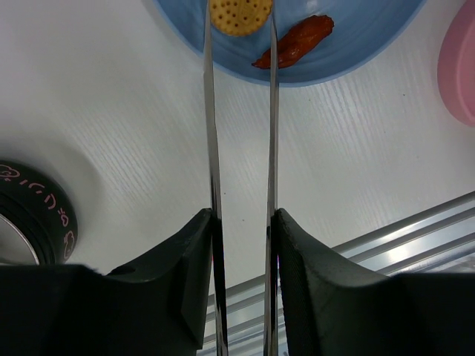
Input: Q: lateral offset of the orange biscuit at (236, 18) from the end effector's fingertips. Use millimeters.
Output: left 5 mm
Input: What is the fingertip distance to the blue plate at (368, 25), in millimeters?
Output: ~167 mm
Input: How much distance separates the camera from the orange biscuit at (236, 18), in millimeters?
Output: ~192 mm
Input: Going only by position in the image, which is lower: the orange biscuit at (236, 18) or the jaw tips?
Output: the jaw tips
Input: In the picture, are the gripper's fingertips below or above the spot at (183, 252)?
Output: above
